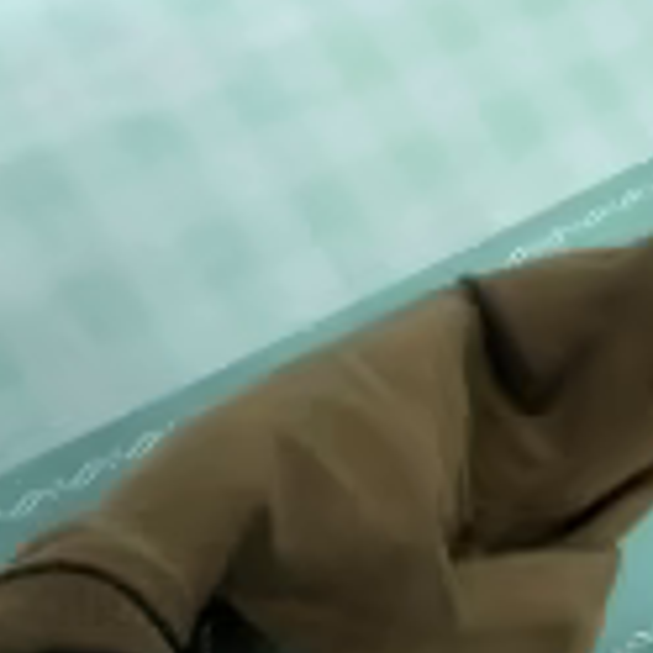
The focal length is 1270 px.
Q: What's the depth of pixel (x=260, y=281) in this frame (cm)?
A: Maybe 71.1 centimetres.
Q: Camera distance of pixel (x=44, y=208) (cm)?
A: Its depth is about 67.2 centimetres.
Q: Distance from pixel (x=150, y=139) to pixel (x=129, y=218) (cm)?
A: 5.4 centimetres or so.
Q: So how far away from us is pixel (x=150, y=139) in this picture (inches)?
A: That's 28.2 inches.
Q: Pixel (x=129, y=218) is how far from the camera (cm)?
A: Roughly 69.1 centimetres.
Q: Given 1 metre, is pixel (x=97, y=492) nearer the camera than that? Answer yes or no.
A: yes
